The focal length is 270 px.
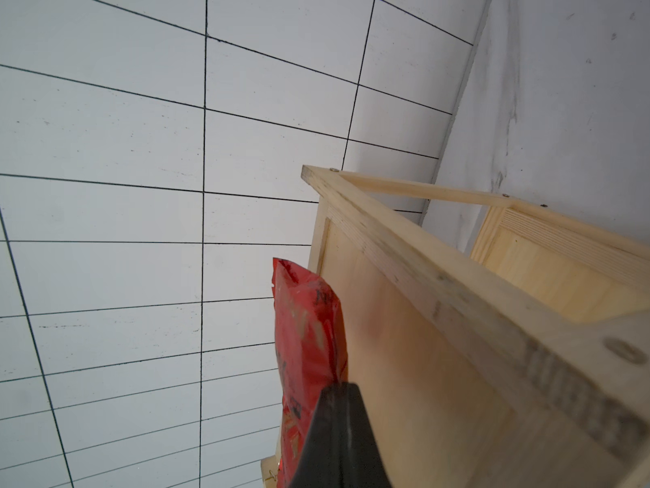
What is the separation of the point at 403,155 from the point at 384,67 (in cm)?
10.4

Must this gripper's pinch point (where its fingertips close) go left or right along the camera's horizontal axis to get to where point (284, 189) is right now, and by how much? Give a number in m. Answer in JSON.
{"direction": "left", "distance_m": 0.055}

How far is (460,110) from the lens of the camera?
0.342m

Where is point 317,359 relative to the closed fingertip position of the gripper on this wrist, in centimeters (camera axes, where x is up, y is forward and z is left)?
(1.2, 0.3, 0.8)

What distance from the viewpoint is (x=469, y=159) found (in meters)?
0.328

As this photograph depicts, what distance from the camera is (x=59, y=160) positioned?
25.7 centimetres

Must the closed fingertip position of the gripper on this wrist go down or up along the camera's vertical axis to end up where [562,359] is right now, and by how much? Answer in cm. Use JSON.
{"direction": "up", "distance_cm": 3.0}

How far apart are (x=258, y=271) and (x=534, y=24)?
397mm

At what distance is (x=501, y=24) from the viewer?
0.960 feet

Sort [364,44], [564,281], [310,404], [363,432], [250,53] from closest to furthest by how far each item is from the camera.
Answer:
[363,432] < [310,404] < [564,281] < [250,53] < [364,44]

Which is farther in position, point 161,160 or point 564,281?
point 161,160

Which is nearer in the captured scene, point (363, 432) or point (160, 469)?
point (363, 432)

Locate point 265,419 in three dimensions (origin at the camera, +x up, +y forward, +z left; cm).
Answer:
(-29.1, 49.0, 10.5)

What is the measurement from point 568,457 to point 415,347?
0.180 ft

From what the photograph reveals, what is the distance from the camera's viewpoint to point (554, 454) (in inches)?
2.46

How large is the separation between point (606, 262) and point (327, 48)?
1.019ft

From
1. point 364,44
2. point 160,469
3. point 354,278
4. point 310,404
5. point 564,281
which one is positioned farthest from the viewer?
point 160,469

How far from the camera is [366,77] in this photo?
0.318 m

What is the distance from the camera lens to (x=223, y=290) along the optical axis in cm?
36.3

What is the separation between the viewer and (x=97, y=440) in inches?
15.09

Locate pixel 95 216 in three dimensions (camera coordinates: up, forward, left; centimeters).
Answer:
(2.6, 28.2, 22.7)

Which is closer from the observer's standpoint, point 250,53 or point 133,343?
point 250,53

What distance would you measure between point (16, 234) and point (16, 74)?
12.9 cm

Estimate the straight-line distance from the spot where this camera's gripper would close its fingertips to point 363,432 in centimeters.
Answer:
2.6

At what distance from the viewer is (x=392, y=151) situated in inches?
14.43

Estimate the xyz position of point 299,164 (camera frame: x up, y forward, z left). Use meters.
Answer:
(0.089, 0.333, 0.030)

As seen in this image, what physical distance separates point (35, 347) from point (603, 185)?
0.567 meters
